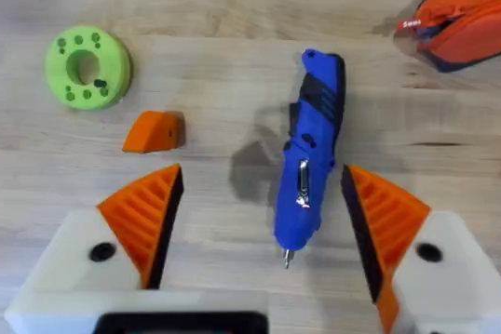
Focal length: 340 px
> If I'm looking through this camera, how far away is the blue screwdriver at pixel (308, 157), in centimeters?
33.5 cm, roughly.
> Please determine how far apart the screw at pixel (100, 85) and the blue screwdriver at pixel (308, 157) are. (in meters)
Looks like 0.229 m.
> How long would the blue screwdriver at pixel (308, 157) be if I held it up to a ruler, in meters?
It comes to about 0.226 m.
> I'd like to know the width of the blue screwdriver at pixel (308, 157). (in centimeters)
I'd estimate 5.4 cm.
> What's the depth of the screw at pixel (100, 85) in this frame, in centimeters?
35.6 cm or so.
